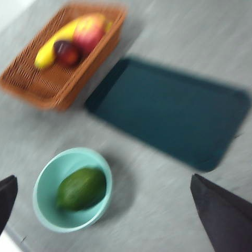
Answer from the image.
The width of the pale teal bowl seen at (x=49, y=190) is 11.5 cm.
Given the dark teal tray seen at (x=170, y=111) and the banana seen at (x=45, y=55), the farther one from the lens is the banana.
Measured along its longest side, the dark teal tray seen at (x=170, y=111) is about 27.4 cm.
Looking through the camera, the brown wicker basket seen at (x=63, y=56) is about 51.8 cm away.
